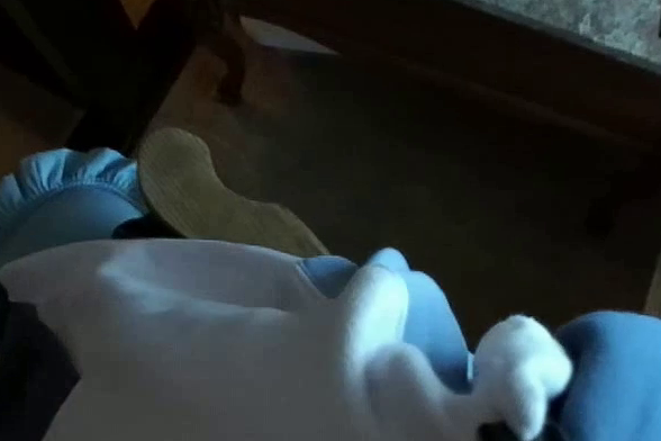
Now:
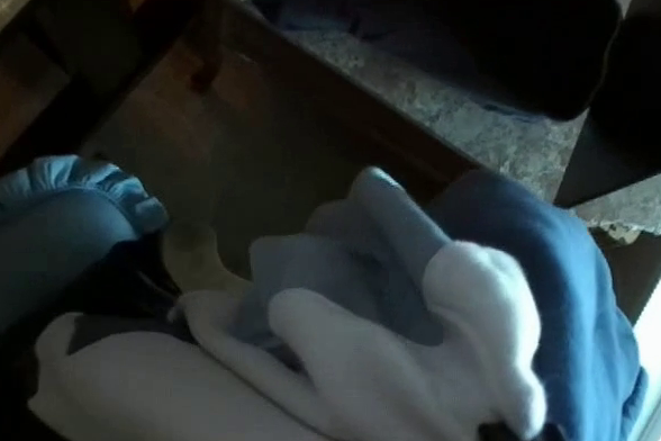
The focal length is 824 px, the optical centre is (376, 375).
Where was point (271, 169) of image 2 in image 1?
[324, 171]
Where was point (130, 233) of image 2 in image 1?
[135, 214]
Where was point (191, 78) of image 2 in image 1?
[217, 91]
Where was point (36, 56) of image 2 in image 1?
[54, 109]
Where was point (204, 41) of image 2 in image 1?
[225, 50]
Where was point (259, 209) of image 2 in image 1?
[319, 218]
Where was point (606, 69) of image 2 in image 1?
out of view
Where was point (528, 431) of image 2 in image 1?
on the gripper
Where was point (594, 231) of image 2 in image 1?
out of view
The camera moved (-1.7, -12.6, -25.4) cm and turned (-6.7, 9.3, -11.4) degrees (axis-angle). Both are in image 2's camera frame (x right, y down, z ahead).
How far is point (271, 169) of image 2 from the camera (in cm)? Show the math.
Same point in image 1: (324, 171)
Lens distortion: small
With the camera's turn undone = (324, 171) rotated by (6.7, -9.3, 11.4) degrees = (238, 40)
Disparity in y = 40 - 169 = -129 px
Pixels from centre = 40 - 375 = -335 px
Depth = (focal length * move down - pixels from centre * move ahead) / disparity = (824 * (-12.6) - (-335) * (-25.4)) / (-129) = (-10382.4 - 8509) / (-129) = -18891.4 / (-129) = 146.4 cm
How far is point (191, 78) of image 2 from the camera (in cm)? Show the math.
Same point in image 1: (217, 91)
Lens distortion: small
With the camera's turn undone = (217, 91) rotated by (6.7, -9.3, 11.4) degrees = (137, -79)
Disparity in y = -79 - 78 = -157 px
Pixels from centre = -79 - 375 = -454 px
Depth = (focal length * move down - pixels from centre * move ahead) / disparity = (824 * (-12.6) - (-454) * (-25.4)) / (-157) = (-10382.4 - 11531.6) / (-157) = -21914 / (-157) = 139.6 cm
